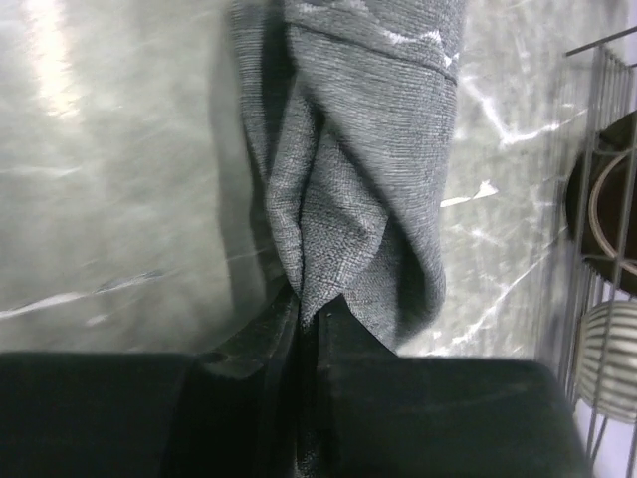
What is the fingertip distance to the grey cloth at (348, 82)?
7.4 cm
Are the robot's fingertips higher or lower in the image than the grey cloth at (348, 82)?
lower
